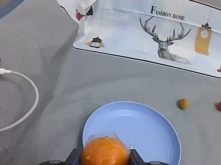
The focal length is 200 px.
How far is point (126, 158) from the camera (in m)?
0.131
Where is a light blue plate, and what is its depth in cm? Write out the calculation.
Location: (138, 125)
Edge pixels: (87, 118), (180, 142)
Apparent size = sqrt((180 - 87)**2 + (142 - 118)**2) = 96 px
Actual size ~ 19.4 cm
Distance from the camera = focal length * actual size / apparent size = 200 * 19.4 / 96 = 40.4 cm
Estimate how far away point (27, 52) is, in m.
0.316
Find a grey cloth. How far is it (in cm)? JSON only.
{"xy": [47, 77], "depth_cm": 38.0}
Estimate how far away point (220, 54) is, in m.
0.664
